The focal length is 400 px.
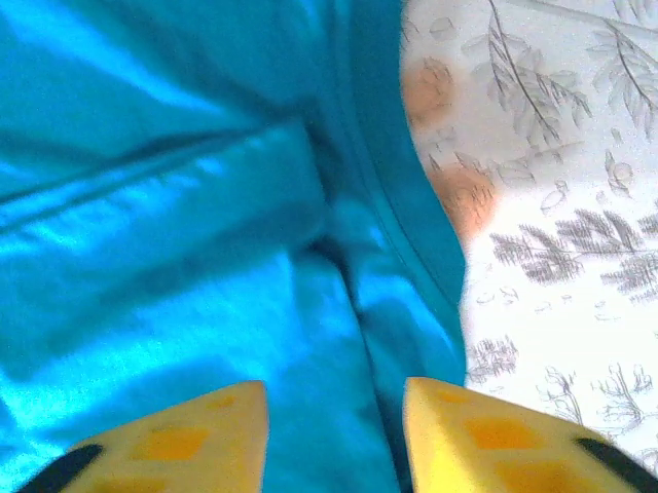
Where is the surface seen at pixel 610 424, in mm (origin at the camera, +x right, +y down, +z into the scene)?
(112, 72, 160)

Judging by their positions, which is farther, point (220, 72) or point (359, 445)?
point (359, 445)

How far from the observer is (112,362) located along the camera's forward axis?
0.165m

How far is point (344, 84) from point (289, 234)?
0.055 metres

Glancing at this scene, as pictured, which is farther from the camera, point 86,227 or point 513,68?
point 86,227

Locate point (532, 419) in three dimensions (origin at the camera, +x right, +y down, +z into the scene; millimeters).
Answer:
(35, 30, 69)

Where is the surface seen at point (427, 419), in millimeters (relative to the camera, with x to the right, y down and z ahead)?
(18, 33, 75)

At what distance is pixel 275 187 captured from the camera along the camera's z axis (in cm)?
14.5

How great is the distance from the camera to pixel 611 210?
0.454 feet

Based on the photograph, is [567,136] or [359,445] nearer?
[567,136]

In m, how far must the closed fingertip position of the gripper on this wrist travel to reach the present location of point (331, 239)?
0.068

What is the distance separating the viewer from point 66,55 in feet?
0.462

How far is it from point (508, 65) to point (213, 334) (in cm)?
14.5

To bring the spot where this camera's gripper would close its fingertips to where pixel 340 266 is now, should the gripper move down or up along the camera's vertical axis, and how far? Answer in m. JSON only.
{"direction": "up", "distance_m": 0.028}

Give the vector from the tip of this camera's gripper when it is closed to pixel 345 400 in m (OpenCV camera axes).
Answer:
(0.005, 0.028, 0.071)

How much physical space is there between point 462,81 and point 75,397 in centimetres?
19.7

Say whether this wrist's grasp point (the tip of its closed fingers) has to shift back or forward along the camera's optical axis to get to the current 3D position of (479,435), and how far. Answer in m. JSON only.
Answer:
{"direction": "back", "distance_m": 0.025}

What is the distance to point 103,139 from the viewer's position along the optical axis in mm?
148

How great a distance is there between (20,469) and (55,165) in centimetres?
13.7

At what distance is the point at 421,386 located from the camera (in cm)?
8.4

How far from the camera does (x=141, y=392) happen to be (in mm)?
168

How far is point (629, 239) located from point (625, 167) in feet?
0.084

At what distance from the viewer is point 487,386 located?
161 mm

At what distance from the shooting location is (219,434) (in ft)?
0.219

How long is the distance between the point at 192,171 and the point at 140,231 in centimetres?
3.3
